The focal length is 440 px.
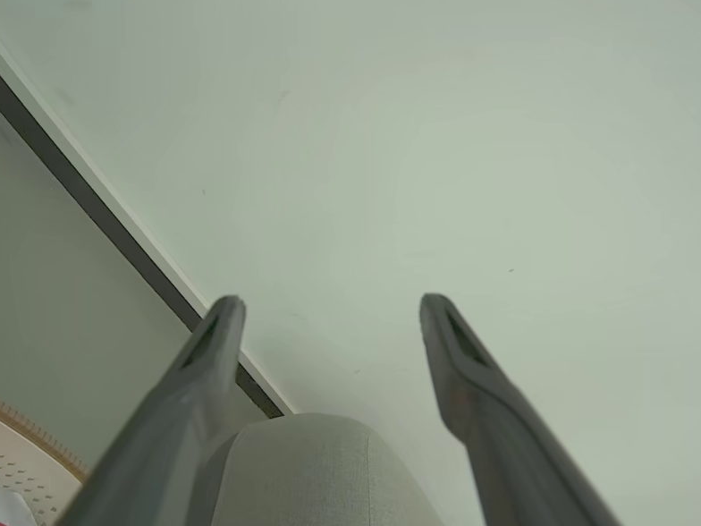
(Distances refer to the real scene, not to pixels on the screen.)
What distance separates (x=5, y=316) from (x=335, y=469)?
0.473 metres

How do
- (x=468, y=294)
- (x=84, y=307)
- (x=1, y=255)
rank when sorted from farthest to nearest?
(x=468, y=294) > (x=84, y=307) > (x=1, y=255)

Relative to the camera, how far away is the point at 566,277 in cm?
76.9

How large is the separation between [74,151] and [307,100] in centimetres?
35.4

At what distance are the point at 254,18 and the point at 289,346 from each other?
581 mm

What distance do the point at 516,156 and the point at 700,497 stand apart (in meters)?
1.237

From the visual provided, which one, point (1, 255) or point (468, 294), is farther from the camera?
point (468, 294)

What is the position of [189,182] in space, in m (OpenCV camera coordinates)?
(-0.249, -0.125, 0.660)

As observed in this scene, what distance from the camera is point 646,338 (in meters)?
0.852

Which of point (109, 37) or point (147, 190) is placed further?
point (147, 190)

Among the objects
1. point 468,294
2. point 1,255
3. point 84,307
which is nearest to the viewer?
point 1,255

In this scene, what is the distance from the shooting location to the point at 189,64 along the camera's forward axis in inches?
22.08

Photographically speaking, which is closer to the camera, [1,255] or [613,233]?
[1,255]

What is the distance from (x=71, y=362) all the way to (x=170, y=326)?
228 mm

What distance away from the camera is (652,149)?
636 millimetres

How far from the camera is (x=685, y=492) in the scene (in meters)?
1.199

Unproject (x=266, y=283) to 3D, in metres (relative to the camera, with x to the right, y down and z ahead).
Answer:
(-0.153, 0.036, 0.777)

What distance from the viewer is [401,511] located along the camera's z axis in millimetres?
604

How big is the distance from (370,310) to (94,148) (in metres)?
0.528

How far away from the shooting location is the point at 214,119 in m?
0.604

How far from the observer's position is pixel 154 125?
60.6cm

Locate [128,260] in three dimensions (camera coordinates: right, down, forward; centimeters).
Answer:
(-39.1, -0.5, 74.1)

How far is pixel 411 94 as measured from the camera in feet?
1.935
